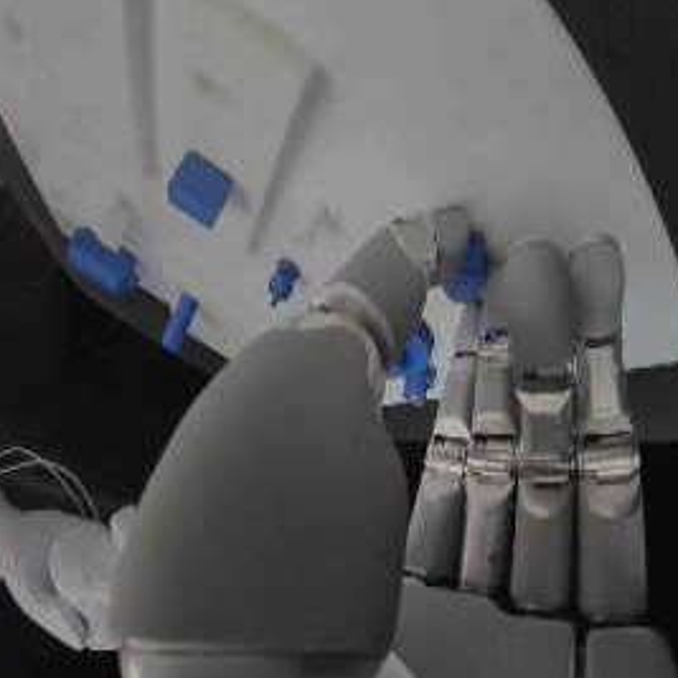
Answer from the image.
> From the viewpoint of this shot, is the spot at (377, 82) under 6 cm away? Yes or no?
no
> Depth to the spot at (646, 146), please.
6.7 cm
> How far off is the spot at (163, 245) from whoever took this picture?
23.9 cm
> Please tell me whether the spot at (658, 242) or the spot at (118, 270) is farther from the camera.
the spot at (118, 270)
> If I'm looking through this camera, how far away is the spot at (407, 206)?
12.2 cm
> What is the depth value of the spot at (491, 153)?
9.1 cm
> In the actual world, the spot at (377, 82) is how far from the spot at (407, 206)?
4.0 cm
